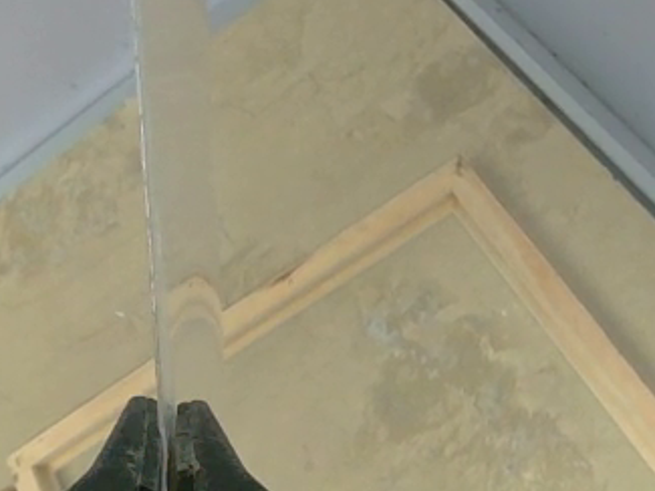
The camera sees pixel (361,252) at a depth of 544 millimeters.
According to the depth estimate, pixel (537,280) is 510 millimeters from the camera.
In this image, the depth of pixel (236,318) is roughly 547 millimeters.
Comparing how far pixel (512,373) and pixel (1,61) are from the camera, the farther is pixel (1,61).
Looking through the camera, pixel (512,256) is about 519 millimeters away.
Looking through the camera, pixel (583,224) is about 517 millimeters away.
